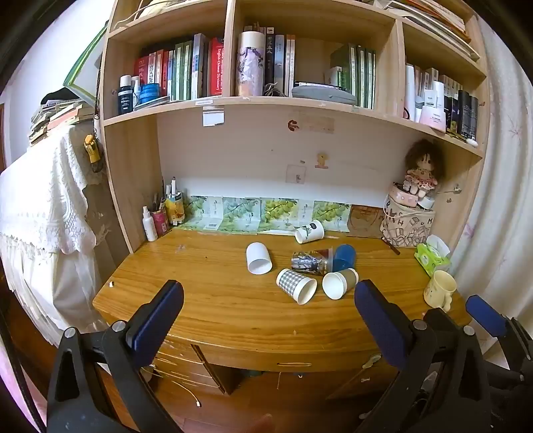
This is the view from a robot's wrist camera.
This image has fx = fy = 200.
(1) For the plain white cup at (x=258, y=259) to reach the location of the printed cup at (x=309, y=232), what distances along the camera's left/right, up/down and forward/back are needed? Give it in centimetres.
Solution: right: 17 centimetres, up: 7 centimetres and forward: 14 centimetres
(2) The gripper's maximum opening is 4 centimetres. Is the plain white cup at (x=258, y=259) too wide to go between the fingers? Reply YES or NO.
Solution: YES
